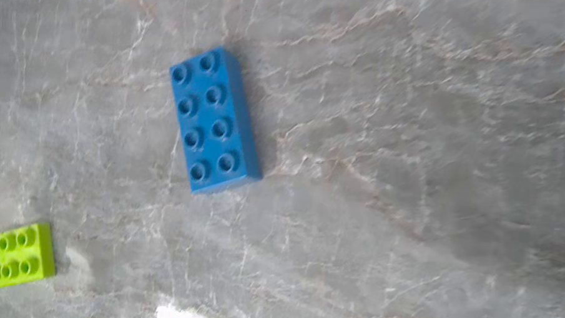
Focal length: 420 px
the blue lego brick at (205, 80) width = 4cm.
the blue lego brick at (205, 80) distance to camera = 21cm.
